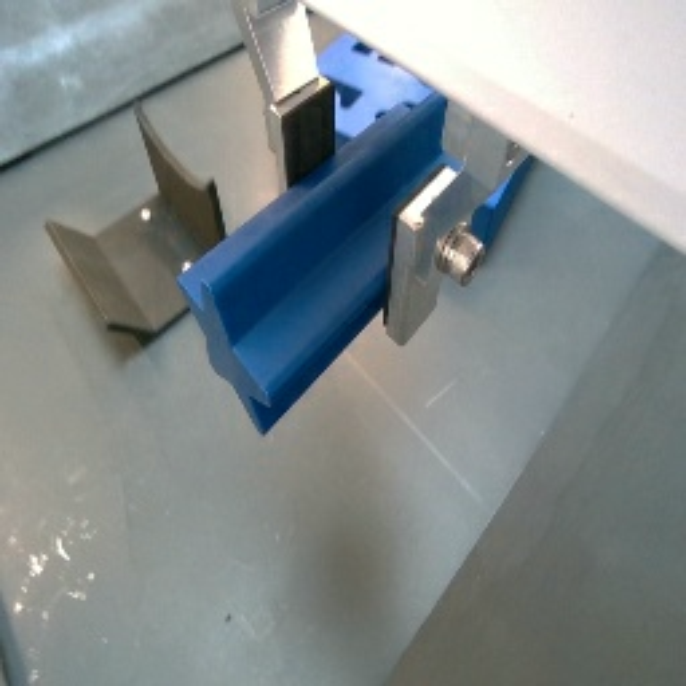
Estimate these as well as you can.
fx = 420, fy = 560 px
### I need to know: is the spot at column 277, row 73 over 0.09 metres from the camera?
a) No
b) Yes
b) Yes

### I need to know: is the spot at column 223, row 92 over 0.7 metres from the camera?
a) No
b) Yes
a) No

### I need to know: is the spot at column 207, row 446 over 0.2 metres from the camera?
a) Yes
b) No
a) Yes

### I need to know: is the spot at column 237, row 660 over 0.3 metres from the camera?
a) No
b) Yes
a) No

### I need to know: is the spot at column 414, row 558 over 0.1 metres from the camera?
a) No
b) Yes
b) Yes

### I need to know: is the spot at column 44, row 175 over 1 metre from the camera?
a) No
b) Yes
a) No

